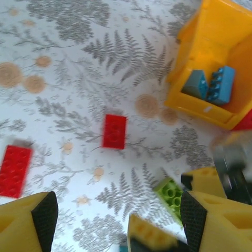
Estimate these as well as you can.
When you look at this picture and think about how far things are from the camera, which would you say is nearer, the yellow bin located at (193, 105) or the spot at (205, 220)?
the spot at (205, 220)
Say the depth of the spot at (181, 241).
5.7 inches
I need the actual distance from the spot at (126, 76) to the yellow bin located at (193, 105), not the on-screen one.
4.5 inches
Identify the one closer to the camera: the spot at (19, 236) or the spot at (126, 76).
the spot at (19, 236)
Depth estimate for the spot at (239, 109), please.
12.5 inches
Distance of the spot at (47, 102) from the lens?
11.6 inches
